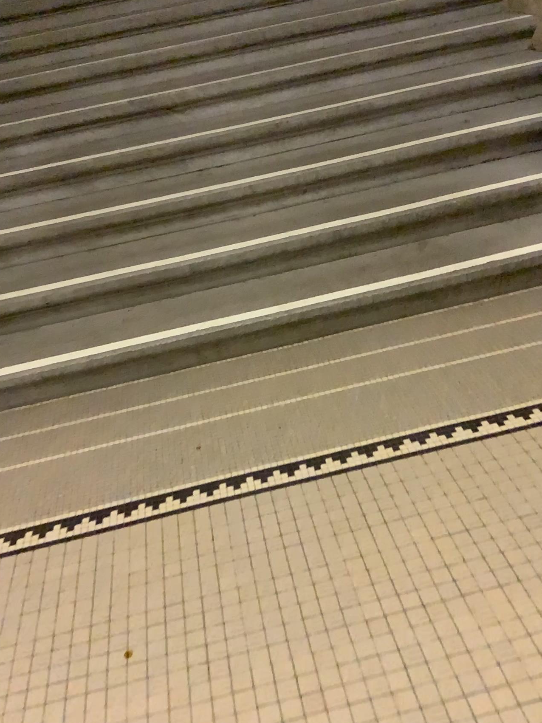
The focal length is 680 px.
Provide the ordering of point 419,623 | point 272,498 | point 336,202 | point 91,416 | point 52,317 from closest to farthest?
point 419,623 → point 272,498 → point 91,416 → point 52,317 → point 336,202

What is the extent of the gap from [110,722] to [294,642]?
409mm

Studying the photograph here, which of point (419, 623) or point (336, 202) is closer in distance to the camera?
point (419, 623)

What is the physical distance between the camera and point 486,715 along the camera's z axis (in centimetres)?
127

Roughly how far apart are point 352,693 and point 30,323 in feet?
6.30

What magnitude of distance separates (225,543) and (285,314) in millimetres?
1033

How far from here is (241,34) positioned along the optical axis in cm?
358

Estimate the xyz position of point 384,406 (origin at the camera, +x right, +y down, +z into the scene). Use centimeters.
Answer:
(36, 14, 216)

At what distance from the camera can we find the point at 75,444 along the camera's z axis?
2.27 metres

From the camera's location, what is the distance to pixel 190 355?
2617 millimetres

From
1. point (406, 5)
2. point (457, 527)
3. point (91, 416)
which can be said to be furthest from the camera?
point (406, 5)

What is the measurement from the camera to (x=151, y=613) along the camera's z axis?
1.60 meters

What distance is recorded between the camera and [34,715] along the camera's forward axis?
1.43 m

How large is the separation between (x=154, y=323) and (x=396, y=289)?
36.8 inches

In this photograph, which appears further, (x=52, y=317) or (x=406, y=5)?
(x=406, y=5)

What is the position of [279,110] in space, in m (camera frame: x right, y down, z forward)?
(0.04, -1.21, 3.24)

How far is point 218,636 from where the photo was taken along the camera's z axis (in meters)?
1.52

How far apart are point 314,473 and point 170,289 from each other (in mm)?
1139

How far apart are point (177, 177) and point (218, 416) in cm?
131

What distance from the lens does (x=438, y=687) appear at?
1333 millimetres

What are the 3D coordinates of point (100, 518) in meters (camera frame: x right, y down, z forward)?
(-0.48, 0.44, 1.92)

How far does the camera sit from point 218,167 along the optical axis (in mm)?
3076

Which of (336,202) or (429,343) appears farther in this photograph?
(336,202)
